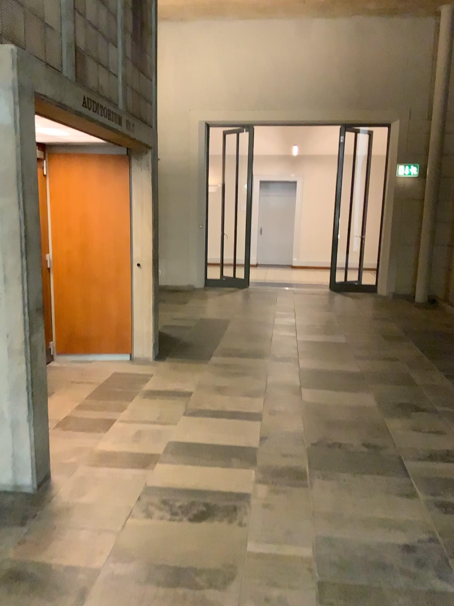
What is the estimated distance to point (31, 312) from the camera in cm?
262

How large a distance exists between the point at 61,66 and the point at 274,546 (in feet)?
10.5

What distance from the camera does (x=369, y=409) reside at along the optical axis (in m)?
3.96

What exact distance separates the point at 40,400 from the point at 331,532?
1651 millimetres

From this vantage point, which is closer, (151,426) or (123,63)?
(151,426)

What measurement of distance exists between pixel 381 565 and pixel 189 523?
2.97 feet

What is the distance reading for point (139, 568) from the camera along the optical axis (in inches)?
85.0

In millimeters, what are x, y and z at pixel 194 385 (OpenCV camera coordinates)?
(-282, 784, 4414)

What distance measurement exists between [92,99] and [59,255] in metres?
1.98

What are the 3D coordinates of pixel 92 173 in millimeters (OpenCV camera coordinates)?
(-1277, -1177, 4805)

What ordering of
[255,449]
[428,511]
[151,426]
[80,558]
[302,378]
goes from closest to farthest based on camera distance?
[80,558] → [428,511] → [255,449] → [151,426] → [302,378]

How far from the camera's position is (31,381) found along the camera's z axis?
8.73 feet

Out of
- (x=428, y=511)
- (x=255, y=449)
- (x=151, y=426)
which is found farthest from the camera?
(x=151, y=426)

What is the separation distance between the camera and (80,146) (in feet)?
14.5

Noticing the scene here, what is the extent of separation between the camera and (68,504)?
8.61 ft

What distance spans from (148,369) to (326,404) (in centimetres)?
176

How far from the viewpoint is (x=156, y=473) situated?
2.95m

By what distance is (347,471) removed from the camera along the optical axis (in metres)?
3.02

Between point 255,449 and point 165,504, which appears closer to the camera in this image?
point 165,504

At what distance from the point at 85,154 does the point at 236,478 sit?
3.20 m

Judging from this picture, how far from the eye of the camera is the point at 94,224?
4883 millimetres

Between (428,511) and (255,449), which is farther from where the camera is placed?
(255,449)

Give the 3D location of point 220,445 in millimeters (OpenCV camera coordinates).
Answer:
(-41, 980, 3322)
